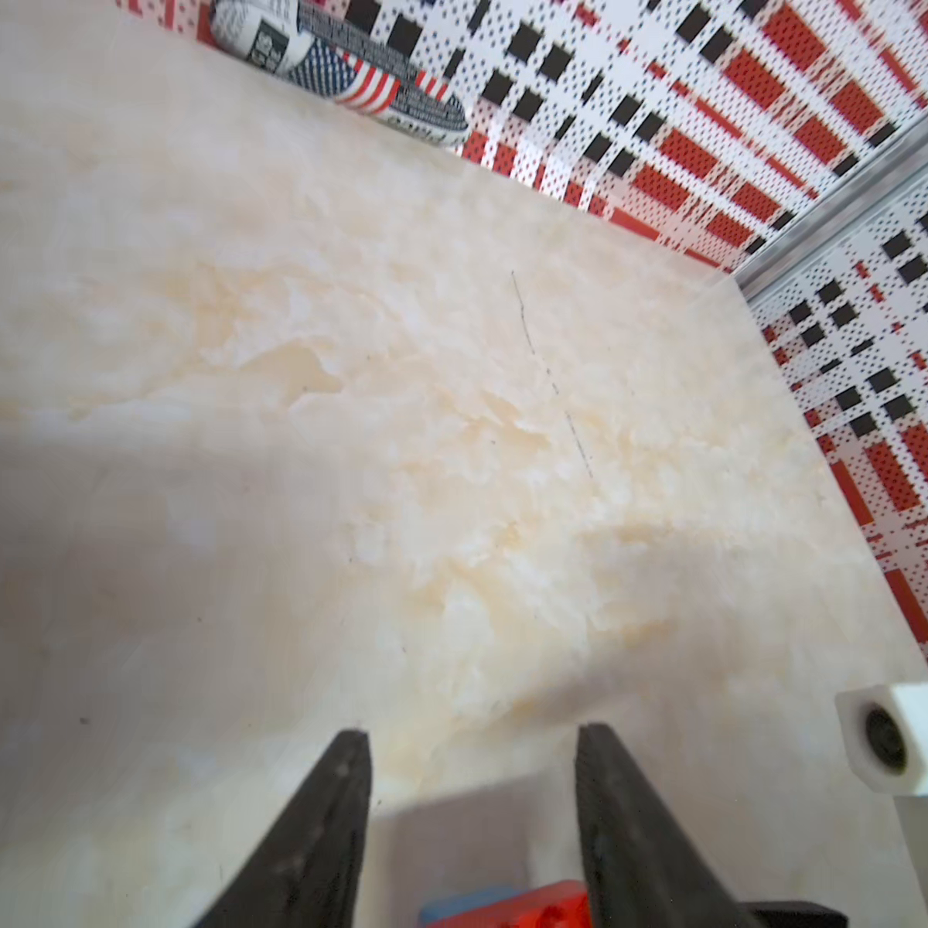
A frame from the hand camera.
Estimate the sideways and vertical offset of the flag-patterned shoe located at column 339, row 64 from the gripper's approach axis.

7.7 cm left, 14.3 cm up.

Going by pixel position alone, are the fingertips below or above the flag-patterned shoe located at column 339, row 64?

Below.

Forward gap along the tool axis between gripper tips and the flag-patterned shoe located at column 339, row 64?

30.7 cm.

